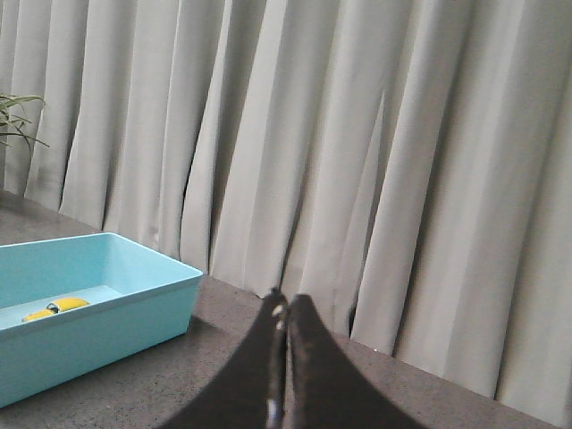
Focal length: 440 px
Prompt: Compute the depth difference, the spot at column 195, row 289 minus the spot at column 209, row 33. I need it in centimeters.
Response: -23.3 centimetres.

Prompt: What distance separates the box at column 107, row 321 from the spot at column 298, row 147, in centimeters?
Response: 44.0 centimetres.

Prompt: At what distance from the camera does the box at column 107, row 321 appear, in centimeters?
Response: 55.3 centimetres.

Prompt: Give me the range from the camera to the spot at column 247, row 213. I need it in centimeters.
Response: 87.7 centimetres.

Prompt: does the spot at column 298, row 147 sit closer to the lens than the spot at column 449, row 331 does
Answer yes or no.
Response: No.

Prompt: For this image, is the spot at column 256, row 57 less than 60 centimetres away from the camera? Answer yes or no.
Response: No.

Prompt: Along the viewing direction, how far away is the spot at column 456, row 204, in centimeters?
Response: 69.2 centimetres.

